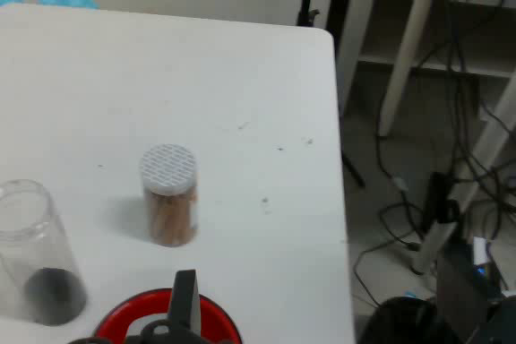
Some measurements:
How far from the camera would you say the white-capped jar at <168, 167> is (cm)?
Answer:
59.5 cm
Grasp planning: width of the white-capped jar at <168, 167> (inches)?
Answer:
2.3 in
